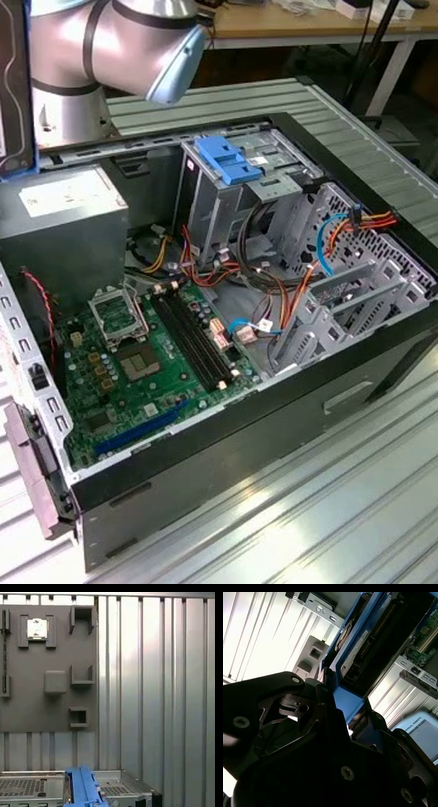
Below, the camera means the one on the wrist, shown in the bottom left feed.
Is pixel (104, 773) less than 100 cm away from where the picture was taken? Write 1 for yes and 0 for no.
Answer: 1
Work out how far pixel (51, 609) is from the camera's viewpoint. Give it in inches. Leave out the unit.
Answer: 19.5
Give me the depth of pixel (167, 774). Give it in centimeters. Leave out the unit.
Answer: 52.7
